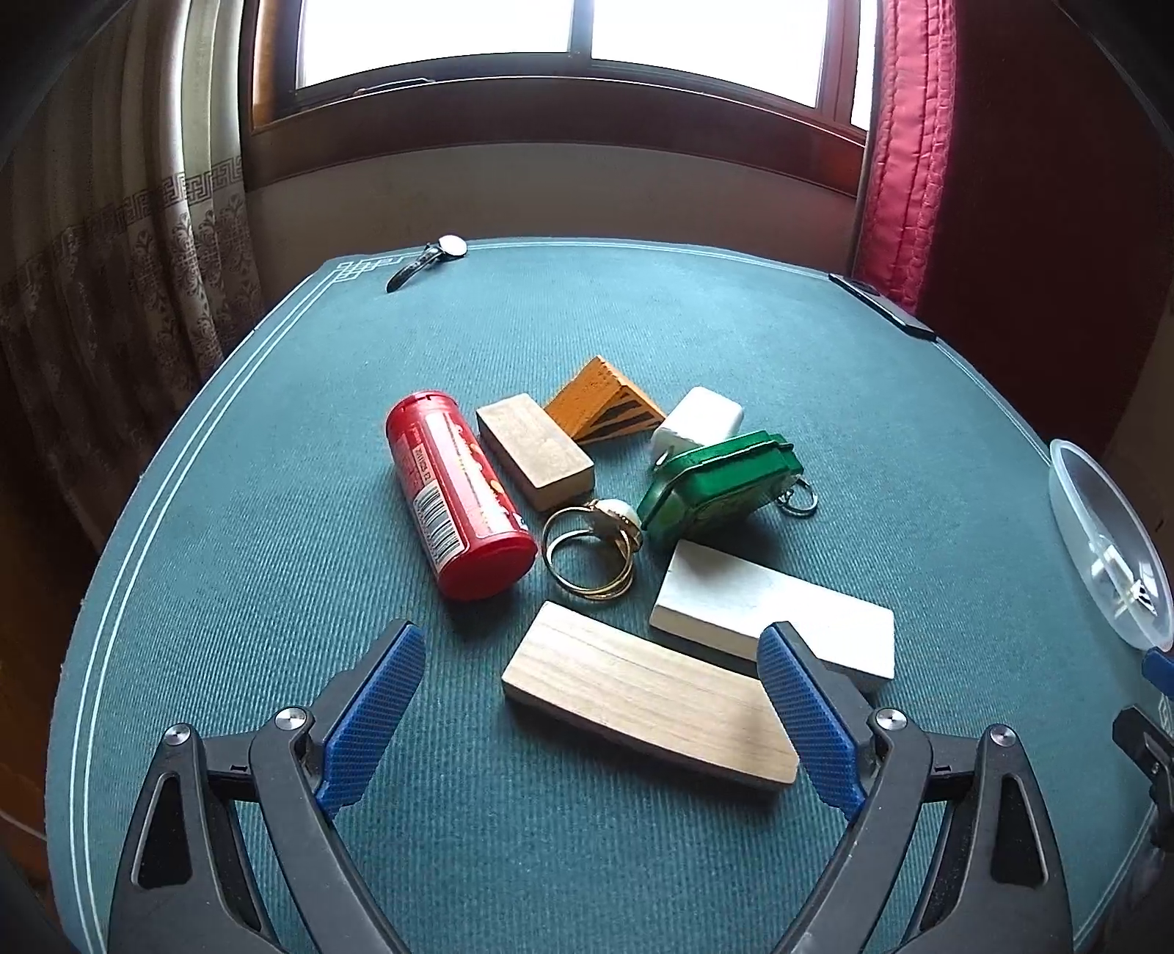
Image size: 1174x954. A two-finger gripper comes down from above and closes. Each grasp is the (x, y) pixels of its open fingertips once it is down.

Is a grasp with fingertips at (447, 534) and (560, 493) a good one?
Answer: No

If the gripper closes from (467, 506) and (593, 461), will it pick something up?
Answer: No

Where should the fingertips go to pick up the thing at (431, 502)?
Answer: [[384, 525], [516, 478]]

